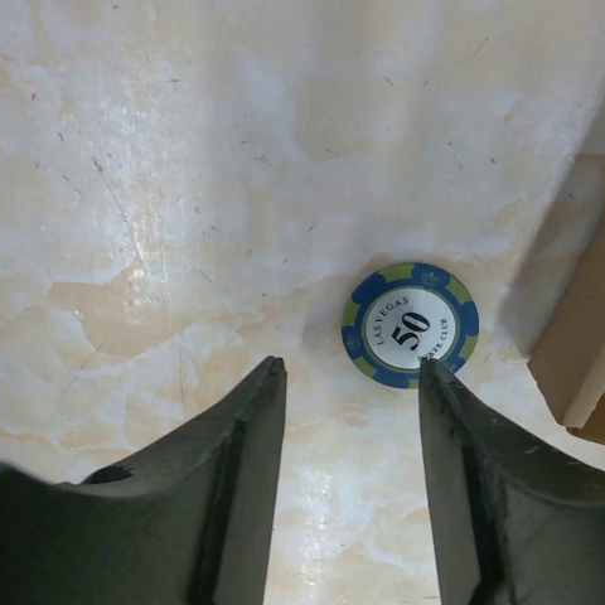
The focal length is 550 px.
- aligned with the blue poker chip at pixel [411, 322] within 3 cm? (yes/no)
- Yes.
